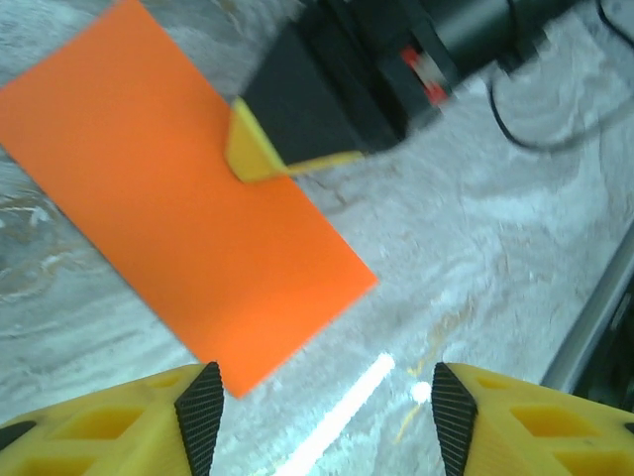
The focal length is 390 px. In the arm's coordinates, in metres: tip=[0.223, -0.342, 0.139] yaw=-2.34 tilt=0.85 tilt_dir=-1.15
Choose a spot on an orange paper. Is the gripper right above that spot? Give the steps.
Orange paper: pixel (115, 124)
Going straight down, the gripper lands at: (234, 376)
Offset right in the image ≈ -0.074 m
Offset up in the image ≈ 0.124 m
Image right, in the arm's axes = (cos(yaw), sin(yaw)) = (cos(-2.34), sin(-2.34)) = (-0.696, -0.718)
Image up, in the arm's axes = (-sin(yaw), cos(yaw)) = (0.718, -0.696)
Move = offset right × image right + offset up × image up = -0.074 × (-0.696, -0.718) + 0.124 × (0.718, -0.696) = (0.141, -0.033) m
New position = tip + move = (0.223, -0.342) + (0.141, -0.033) = (0.364, -0.375) m
Distance to move = √(0.141² + (-0.033)²) = 0.145 m
Lined up (within 0.02 m)? 0.145 ≥ 0.02, so no
